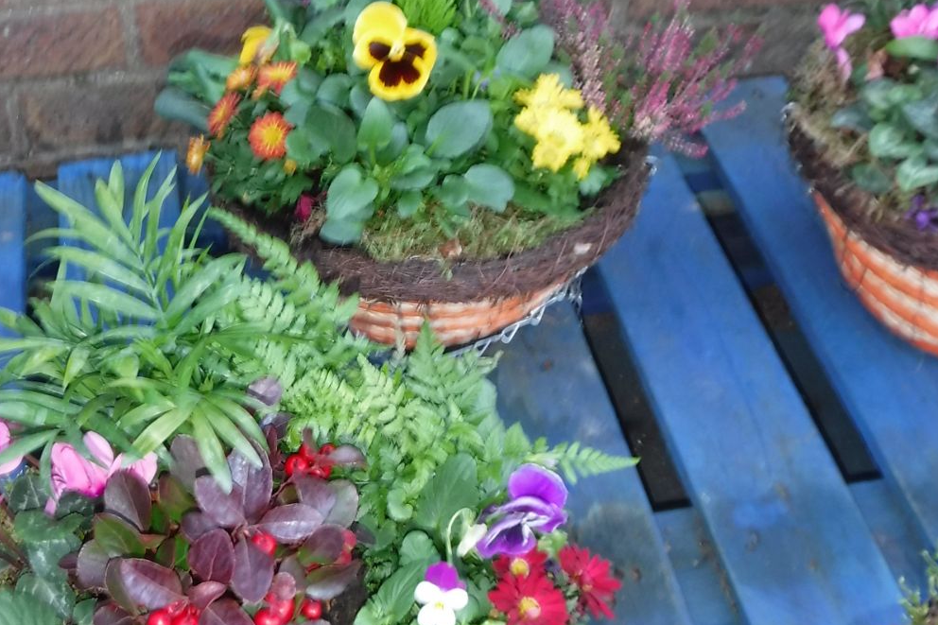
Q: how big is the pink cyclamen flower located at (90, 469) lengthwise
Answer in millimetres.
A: Approximately 57 mm.
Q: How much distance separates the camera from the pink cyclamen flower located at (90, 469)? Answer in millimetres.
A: Approximately 908 mm.
